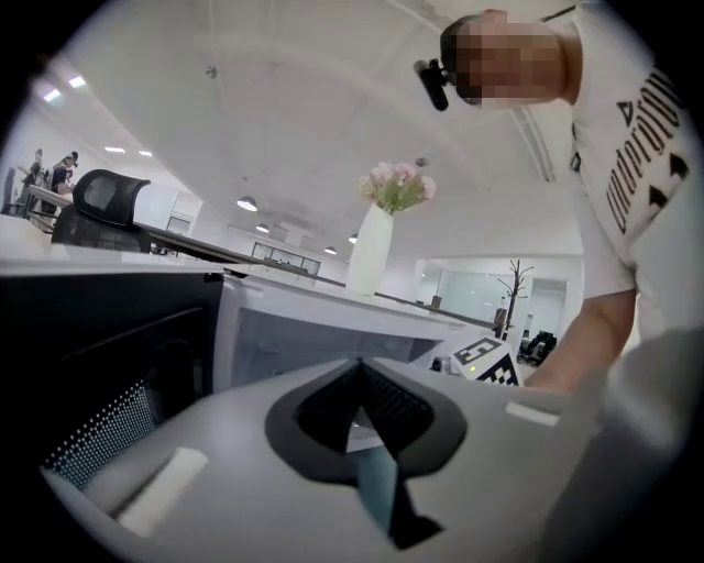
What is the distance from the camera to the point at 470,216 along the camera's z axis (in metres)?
2.73

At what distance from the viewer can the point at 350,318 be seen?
181mm

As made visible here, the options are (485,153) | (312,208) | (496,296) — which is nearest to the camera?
(485,153)

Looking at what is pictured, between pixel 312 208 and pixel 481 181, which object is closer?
pixel 481 181

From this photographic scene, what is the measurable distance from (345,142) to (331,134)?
0.983 feet

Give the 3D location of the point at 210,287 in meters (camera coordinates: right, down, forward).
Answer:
(-0.107, 0.005, 0.102)

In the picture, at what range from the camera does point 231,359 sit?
0.462ft

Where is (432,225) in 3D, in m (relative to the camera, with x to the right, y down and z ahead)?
(1.801, -1.250, 3.499)

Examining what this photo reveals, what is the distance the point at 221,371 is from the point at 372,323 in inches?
6.93

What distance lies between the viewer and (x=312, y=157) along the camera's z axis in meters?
3.11

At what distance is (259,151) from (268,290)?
14.950 ft

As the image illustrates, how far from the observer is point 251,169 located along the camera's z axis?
3.56m

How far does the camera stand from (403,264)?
15.240ft

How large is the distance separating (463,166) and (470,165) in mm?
120

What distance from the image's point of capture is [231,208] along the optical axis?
4.81 metres

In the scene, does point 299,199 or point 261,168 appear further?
point 299,199

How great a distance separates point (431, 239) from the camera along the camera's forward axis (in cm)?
348.7
